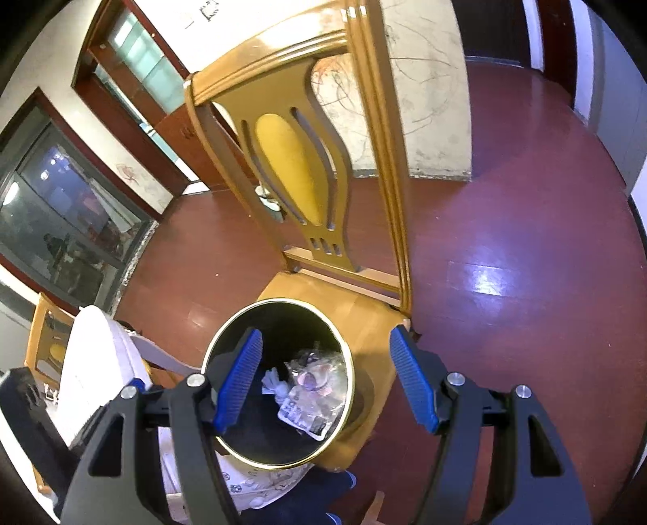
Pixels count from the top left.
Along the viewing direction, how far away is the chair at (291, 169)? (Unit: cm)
Looks like 38.9 centimetres.
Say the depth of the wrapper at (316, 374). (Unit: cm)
Its depth is about 38.5 centimetres.
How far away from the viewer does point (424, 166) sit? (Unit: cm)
The camera is 114.8 centimetres from point (424, 166).
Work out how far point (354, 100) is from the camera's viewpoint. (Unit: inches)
37.4 inches or so.
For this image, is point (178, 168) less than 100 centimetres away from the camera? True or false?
False.
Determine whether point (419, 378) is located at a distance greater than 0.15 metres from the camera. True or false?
False.
